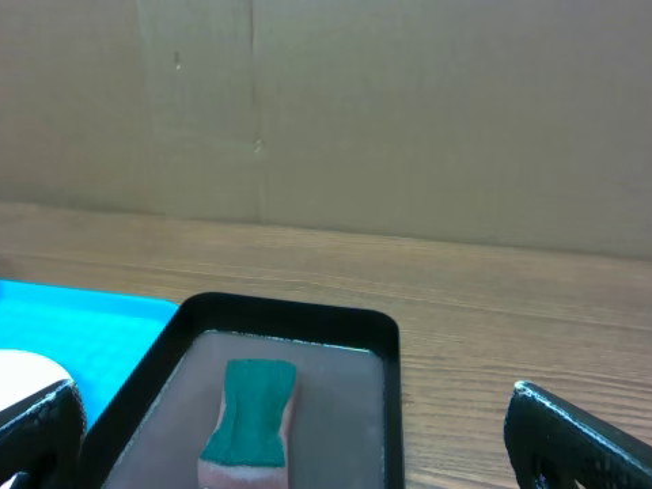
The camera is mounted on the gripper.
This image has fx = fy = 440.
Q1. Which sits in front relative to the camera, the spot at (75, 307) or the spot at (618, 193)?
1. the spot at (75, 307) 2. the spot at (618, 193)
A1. 1

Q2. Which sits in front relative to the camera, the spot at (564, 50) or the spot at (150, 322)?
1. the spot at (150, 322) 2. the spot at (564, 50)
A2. 1

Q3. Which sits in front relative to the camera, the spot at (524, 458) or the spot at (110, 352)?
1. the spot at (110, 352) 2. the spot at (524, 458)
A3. 2

